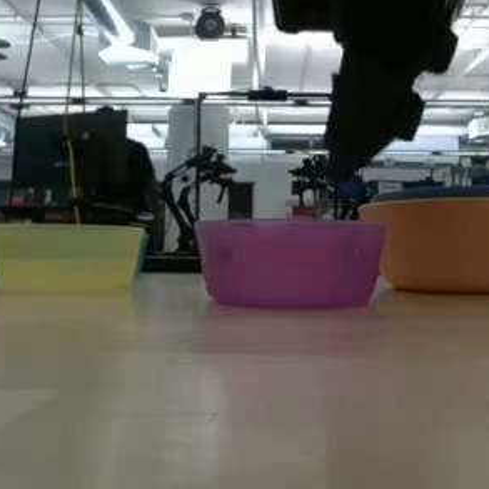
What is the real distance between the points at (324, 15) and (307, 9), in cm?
1.2
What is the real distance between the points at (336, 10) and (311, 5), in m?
0.057
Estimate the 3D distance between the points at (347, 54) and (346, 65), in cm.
0.6
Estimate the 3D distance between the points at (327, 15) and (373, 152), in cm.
9.3
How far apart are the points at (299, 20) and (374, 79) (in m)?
0.093
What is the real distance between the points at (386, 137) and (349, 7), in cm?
7.8
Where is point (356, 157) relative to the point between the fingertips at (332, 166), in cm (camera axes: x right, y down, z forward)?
1.5, -0.5, 1.8
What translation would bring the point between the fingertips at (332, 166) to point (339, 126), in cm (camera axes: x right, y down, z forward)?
0.1, -1.9, -1.7
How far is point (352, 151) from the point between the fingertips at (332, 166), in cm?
2.6
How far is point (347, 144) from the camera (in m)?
0.267
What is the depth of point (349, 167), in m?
0.302
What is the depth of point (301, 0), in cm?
32.4
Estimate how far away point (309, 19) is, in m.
0.338
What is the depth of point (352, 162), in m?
0.303
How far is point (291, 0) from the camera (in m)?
0.325
